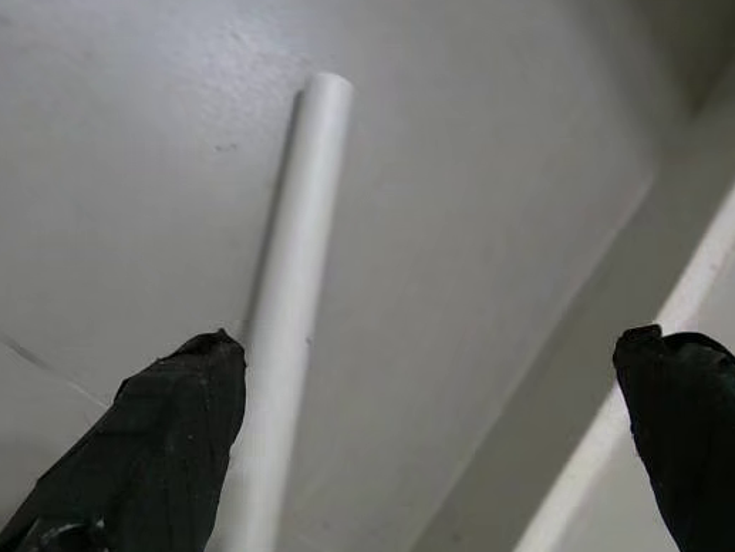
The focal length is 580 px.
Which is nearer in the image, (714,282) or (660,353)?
(660,353)

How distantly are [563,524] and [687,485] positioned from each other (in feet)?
1.06

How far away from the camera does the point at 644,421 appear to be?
0.309 ft

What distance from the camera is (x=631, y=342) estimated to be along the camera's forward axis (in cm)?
10.1

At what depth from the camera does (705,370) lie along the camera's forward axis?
0.260 feet

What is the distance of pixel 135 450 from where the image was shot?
6.7 centimetres

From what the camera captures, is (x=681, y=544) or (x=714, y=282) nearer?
(x=681, y=544)

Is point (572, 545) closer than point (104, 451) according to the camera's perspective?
No

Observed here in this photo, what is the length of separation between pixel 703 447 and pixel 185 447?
2.78 inches

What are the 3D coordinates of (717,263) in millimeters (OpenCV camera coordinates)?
(248, -8, 401)

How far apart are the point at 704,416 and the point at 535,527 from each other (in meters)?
0.33

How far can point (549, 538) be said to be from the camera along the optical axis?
0.36 metres

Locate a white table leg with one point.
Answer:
[287,313]

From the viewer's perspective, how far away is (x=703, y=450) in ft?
0.25

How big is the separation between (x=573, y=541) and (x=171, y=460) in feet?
1.16

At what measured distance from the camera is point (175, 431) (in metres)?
0.07

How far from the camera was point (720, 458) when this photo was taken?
7.4 cm

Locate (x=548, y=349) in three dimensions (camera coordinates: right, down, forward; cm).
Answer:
(13.3, 5.4, 41.8)
